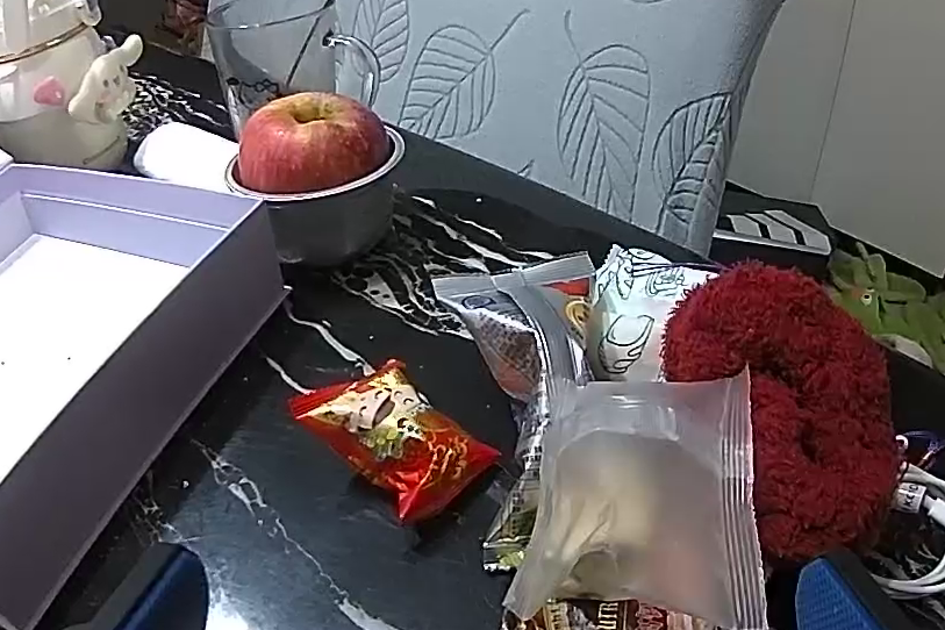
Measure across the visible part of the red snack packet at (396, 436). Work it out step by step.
Physical size ≈ 6.0 cm
Edge pixels: (342, 383), (457, 495)
Apparent size = √((457 − 342)² + (495 − 383)²) = 161 px
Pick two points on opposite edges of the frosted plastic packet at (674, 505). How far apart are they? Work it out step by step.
Physical size ≈ 6.0 cm
Edge pixels: (539, 514), (752, 500)
Apparent size = √((752 − 539)² + (514 − 500)²) = 213 px
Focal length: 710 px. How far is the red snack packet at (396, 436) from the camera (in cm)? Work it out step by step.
Depth = focal length × physical size / apparent size = 710 × 6.0 / 161 = 26.5 cm
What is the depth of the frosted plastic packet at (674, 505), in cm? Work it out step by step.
Depth = focal length × physical size / apparent size = 710 × 6.0 / 213 = 20.0 cm
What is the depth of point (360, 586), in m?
0.245
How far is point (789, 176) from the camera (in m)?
1.610
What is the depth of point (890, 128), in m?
1.384
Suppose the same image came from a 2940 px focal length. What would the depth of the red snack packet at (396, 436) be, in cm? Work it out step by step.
Depth = focal length × physical size / apparent size = 2940 × 6.0 / 161 = 109.6 cm
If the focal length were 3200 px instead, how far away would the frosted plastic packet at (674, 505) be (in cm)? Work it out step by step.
Depth = focal length × physical size / apparent size = 3200 × 6.0 / 213 = 90.1 cm
